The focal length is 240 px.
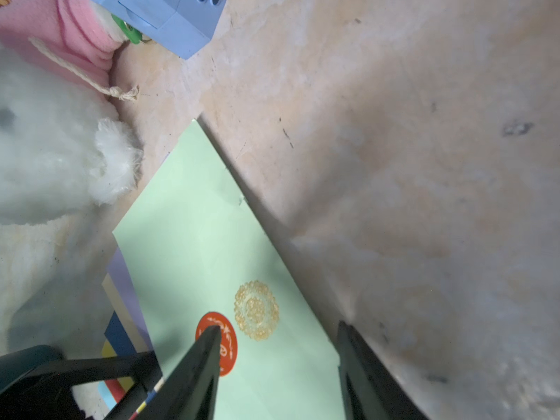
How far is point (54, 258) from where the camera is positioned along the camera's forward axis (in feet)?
0.88

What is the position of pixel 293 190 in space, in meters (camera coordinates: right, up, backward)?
(0.007, 0.009, -0.120)

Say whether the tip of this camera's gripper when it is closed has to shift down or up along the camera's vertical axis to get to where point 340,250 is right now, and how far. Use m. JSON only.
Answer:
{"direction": "up", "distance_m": 0.032}

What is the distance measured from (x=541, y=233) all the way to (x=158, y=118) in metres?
0.21

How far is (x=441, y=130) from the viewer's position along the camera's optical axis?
90mm

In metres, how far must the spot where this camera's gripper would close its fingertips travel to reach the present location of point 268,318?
0.03

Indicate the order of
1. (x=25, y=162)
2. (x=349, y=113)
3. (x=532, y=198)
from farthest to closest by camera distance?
(x=25, y=162), (x=349, y=113), (x=532, y=198)

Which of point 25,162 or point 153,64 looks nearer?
point 25,162

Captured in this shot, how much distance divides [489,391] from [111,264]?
9.96 inches

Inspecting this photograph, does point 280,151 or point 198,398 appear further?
point 280,151

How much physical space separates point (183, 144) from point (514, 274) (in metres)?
0.18

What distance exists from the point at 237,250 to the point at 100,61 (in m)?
0.19

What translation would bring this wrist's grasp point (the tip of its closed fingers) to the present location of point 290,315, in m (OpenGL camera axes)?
(0.008, -0.001, -0.023)

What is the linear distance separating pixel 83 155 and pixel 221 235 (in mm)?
120

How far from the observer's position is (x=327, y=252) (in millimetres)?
111

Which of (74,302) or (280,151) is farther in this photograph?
(74,302)

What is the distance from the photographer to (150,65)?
0.594 ft

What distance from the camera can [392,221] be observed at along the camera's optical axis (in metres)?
0.10

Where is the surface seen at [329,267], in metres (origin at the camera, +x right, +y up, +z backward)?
(0.023, -0.025, -0.111)

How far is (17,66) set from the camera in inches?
5.38

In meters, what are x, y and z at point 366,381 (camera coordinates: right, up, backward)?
(0.025, -0.045, -0.069)

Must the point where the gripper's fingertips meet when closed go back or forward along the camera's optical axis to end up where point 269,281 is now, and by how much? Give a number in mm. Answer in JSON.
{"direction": "forward", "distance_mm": 29}

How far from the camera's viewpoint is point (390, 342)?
3.87 inches

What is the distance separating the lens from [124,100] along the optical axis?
0.20m

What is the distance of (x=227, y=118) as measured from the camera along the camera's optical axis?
141 mm

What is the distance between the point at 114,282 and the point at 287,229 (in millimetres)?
177

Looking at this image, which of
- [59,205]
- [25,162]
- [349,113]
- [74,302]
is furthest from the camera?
[74,302]
